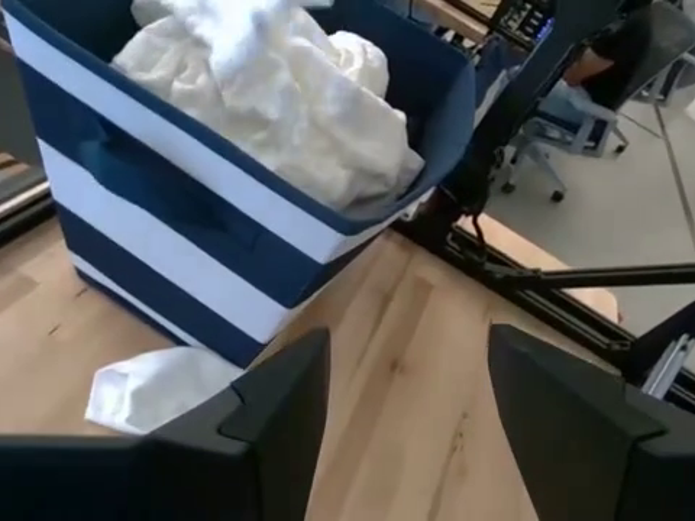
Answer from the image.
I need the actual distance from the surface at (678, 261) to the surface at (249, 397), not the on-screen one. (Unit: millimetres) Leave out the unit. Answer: 3415
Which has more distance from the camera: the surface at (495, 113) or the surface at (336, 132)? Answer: surface at (495, 113)
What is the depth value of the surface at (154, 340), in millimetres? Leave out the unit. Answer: 457
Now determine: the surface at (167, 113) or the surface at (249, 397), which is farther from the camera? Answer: surface at (167, 113)
